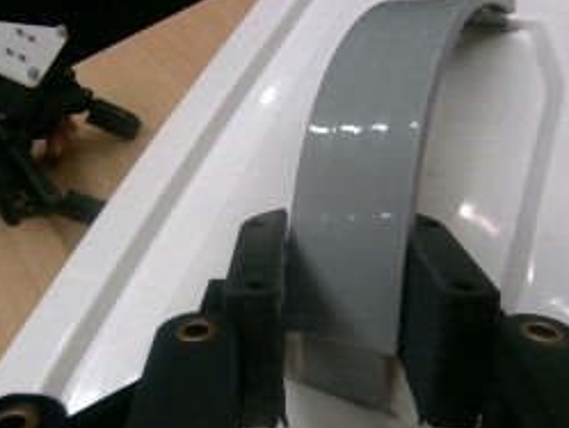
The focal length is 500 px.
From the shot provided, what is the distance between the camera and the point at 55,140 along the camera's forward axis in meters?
0.40

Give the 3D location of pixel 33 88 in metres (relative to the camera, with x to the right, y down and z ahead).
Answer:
(-0.157, -0.079, 0.314)

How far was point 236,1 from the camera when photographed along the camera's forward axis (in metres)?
0.55

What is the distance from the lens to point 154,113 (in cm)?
44.2

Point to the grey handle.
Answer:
(378,152)

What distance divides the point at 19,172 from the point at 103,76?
19.8cm

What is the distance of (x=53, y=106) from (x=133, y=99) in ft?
0.32

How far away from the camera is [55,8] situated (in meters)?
0.57

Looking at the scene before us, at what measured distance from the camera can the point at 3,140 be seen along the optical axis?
1.076ft

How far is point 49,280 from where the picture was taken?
0.34m

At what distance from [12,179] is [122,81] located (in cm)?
19.3

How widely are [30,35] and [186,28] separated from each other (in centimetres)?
23.2

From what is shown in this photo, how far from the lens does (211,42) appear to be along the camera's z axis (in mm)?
501

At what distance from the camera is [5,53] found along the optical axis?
0.30 m

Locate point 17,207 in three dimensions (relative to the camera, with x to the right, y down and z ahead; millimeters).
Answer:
(-168, -4, 314)
